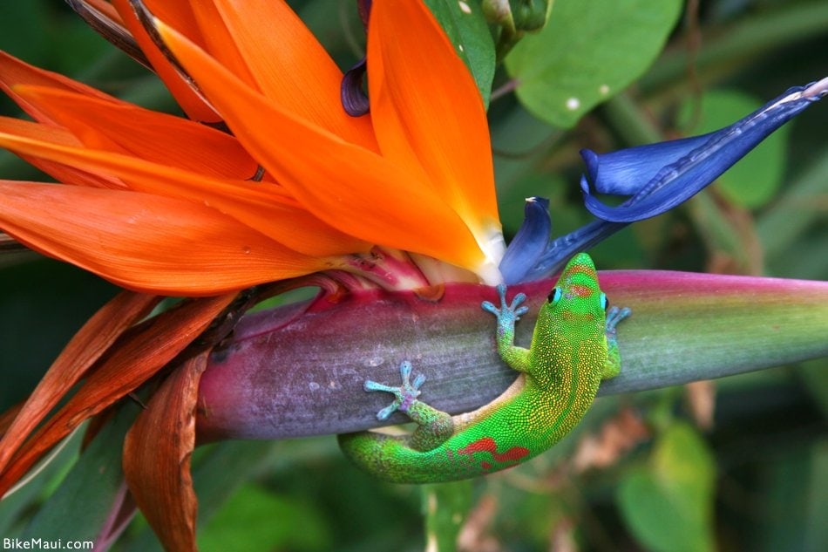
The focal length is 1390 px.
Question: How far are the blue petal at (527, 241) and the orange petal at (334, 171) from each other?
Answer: Between the blue petal at (527, 241) and the orange petal at (334, 171), the distance is 1.9 inches.

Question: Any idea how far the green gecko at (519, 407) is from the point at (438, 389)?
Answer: The 3D distance between the green gecko at (519, 407) and the point at (438, 389) comes to 1.8 inches.

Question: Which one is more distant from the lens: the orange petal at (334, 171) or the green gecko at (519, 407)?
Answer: Of the two, the orange petal at (334, 171) and the green gecko at (519, 407), the farther is the green gecko.

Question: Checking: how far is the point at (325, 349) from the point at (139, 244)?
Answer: From the point at (325, 349) to the point at (139, 244) it is 1.6 inches.

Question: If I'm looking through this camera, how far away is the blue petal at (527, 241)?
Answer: Seen from the camera, the blue petal at (527, 241) lies at a depth of 11.0 inches.

